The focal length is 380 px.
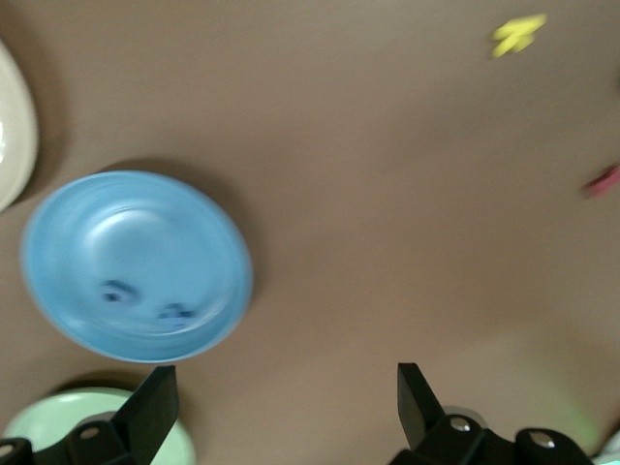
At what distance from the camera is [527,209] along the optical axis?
1.236 ft

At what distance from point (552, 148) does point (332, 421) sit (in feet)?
1.304

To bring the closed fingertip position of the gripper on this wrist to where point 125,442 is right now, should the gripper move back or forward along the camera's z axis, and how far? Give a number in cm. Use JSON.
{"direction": "back", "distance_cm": 5.4}

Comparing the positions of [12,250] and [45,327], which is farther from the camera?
[45,327]

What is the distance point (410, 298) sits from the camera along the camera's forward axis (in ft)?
1.341

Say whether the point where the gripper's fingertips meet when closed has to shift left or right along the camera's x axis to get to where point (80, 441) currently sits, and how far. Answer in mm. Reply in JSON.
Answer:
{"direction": "left", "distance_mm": 51}

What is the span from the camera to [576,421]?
1.660 feet

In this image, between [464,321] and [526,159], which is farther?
[464,321]

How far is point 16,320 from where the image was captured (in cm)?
38.7

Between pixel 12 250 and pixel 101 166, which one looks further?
pixel 12 250

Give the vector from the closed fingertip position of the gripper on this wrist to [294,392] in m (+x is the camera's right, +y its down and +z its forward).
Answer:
(-0.010, 0.132, 0.287)

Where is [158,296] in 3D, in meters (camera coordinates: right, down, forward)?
(-0.156, 0.064, 0.380)

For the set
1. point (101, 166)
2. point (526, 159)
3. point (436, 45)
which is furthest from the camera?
point (526, 159)

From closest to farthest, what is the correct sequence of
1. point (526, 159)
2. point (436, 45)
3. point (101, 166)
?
point (436, 45) → point (101, 166) → point (526, 159)

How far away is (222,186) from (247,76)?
9.9cm

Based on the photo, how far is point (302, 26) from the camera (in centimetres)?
30.0

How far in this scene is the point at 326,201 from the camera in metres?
0.359

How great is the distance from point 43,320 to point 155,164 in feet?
0.707

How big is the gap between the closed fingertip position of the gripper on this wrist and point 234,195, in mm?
219

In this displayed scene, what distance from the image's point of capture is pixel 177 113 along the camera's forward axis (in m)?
0.319

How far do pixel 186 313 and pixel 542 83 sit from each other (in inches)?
15.86

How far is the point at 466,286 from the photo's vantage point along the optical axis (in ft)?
1.337

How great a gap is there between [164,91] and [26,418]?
39.5cm

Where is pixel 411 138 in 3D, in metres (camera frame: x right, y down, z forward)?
(0.090, -0.087, 0.341)

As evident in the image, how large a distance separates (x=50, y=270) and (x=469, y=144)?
0.408 metres

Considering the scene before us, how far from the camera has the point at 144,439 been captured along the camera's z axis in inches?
4.69

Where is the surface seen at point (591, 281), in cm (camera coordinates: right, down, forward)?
(31.4, 5.3, 41.7)
